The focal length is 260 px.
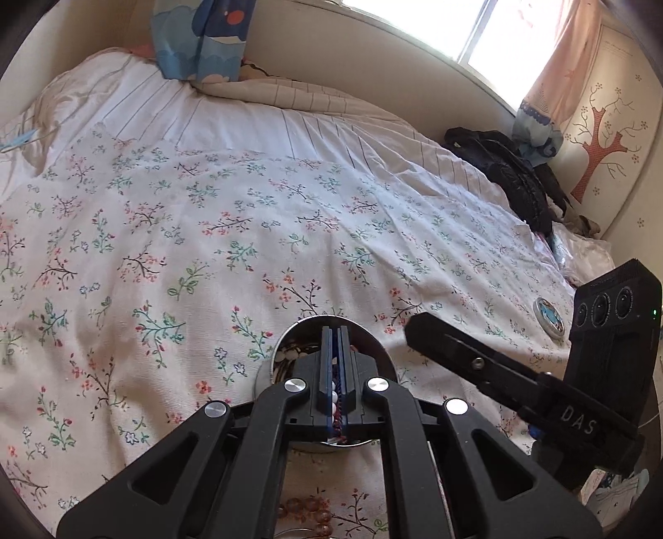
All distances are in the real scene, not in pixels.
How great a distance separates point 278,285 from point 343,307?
0.223 ft

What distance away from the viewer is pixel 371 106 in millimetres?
743

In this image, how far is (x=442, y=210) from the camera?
1.729ft

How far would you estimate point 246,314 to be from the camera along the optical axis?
20.7 cm

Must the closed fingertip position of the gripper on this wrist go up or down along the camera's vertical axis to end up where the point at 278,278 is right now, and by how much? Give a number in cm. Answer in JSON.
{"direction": "up", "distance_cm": 2.7}

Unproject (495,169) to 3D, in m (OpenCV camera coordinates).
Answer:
(0.606, -0.366, 0.733)

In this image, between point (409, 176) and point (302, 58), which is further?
point (302, 58)

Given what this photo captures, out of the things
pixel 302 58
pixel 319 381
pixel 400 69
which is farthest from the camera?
pixel 400 69

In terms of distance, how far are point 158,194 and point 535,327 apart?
605mm

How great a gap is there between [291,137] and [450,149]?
68.9 centimetres

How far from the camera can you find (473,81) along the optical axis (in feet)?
2.63

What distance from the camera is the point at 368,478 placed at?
143mm

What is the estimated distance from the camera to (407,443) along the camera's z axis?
2.10 inches

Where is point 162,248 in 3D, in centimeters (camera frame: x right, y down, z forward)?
(-16.3, -2.1, 21.1)

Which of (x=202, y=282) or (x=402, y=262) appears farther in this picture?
(x=402, y=262)

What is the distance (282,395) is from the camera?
0.07 m

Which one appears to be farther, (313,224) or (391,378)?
(313,224)

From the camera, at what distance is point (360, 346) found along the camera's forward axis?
0.20 metres

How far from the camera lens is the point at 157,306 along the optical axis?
17.2 centimetres

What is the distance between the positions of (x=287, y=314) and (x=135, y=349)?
0.441ft

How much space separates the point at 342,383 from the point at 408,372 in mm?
170

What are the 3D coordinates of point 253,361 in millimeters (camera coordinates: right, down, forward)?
(-59, 72, 186)

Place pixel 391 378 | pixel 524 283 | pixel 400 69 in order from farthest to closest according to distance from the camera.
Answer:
pixel 400 69 → pixel 524 283 → pixel 391 378

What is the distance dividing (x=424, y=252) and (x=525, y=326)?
21.7 centimetres

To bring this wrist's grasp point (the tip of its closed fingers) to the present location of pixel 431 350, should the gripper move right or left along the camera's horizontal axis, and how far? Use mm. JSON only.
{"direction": "right", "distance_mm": 48}

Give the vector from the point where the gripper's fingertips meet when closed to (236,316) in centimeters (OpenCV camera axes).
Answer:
(-7.6, 0.4, 6.9)

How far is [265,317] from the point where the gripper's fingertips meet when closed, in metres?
0.10
